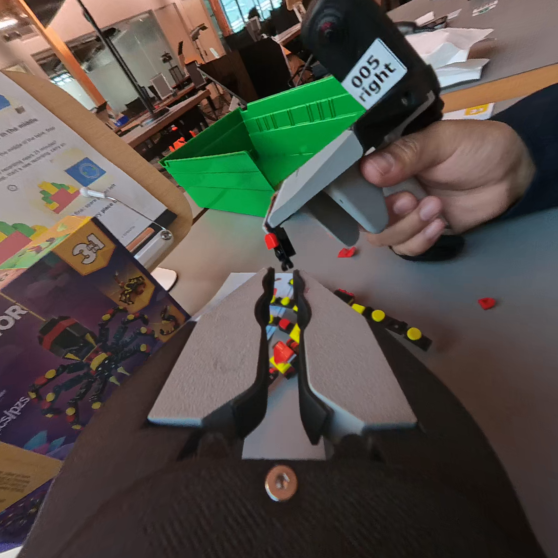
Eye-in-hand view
Of the two, the lego box seen at <51, 339> and point <139, 406>, the one nearest the camera is point <139, 406>.
From where the picture was taken, point <465, 9> is about 0.69 m away.
Relative to the camera, point <324, 208> sits at a depth of 0.18 m.
Seen from the camera, point <98, 159> lies at a depth of 0.32 m.
Measured from the camera, the closer of point <339, 237> and point <267, 222> is point <267, 222>.
